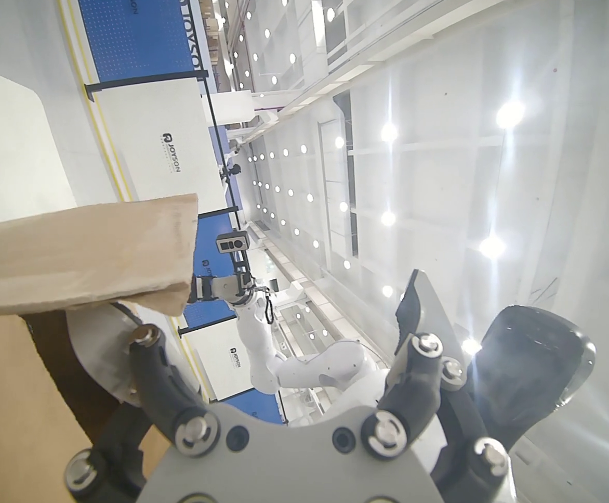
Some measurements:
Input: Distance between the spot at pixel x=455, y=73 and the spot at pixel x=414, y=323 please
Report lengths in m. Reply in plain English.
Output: That's roughly 4.92 m.
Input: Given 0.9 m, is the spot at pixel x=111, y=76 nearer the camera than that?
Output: no
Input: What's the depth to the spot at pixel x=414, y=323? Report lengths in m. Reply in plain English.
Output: That's 0.10 m.
